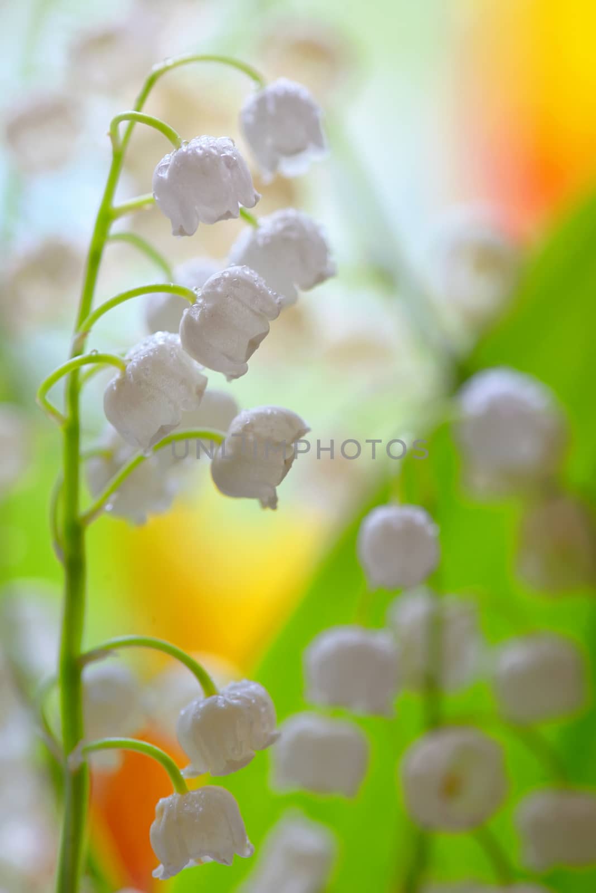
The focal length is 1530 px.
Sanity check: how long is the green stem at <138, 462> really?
10 millimeters

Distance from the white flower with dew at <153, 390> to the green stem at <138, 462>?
8 millimeters

